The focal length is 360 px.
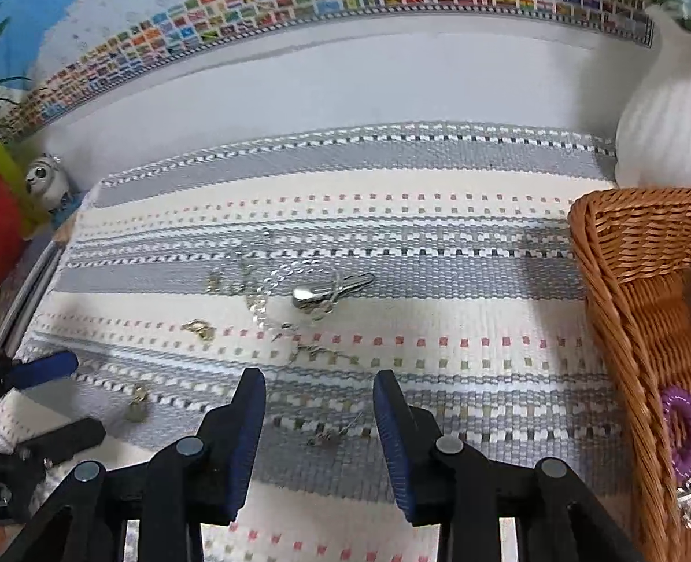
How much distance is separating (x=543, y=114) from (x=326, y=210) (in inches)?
9.24

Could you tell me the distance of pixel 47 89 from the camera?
284 millimetres

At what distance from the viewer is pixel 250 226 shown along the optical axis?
0.290 metres

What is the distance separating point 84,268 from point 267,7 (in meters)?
0.322

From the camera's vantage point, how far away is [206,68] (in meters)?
0.284

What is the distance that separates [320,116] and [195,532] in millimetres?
346

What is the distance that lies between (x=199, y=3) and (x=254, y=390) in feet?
1.066

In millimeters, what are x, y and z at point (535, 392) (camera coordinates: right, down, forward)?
(107, 61, 172)

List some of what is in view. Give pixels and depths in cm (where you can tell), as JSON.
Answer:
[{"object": "purple coil ring", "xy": [683, 432]}, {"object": "small earring", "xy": [324, 437], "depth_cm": 18.2}]

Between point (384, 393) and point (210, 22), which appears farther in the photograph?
point (210, 22)

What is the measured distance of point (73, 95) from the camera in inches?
11.77

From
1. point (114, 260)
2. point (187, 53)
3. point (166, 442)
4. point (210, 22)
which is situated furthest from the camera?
point (114, 260)

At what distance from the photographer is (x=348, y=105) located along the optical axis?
31.2cm

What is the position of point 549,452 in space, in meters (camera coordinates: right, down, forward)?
(0.111, 0.090, 0.151)

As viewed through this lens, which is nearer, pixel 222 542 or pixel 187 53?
pixel 222 542

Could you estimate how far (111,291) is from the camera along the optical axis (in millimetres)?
283

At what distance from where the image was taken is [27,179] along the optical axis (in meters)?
0.354

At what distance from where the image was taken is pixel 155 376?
0.728 ft
